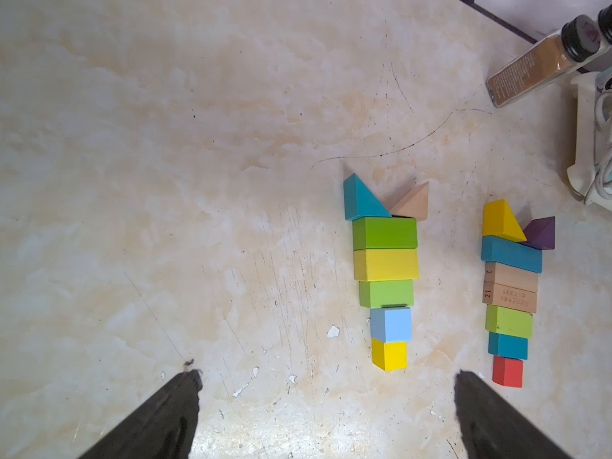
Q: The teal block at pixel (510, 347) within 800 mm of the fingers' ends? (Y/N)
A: Y.
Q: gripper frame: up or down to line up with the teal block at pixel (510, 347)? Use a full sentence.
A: In the gripper's own frame, pointing straight at the teal block at pixel (510, 347) requires the gripper to move down.
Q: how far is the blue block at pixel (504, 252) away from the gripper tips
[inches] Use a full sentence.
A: The distance from the fingertips to the blue block at pixel (504, 252) is 13.4 in.
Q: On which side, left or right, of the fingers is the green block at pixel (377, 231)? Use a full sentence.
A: Compared with the jaws, the green block at pixel (377, 231) is off to the right.
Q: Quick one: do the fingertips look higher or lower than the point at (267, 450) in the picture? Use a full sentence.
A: In the picture, the fingertips appear higher than the point at (267, 450).
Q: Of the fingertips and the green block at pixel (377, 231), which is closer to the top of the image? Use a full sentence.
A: The green block at pixel (377, 231) is nearer the top of the image than the fingertips.
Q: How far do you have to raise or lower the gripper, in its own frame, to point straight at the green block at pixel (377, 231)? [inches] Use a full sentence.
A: The gripper's vertical error to the green block at pixel (377, 231), expressed in its own frame, is 1.3 in down.
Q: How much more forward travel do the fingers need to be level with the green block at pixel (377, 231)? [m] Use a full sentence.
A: The remaining forward travel before the fingers are even with the green block at pixel (377, 231) is 0.181 m.
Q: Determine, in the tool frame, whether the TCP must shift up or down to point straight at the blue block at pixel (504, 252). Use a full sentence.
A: In the gripper's frame, the vertical direction toward the blue block at pixel (504, 252) is down.
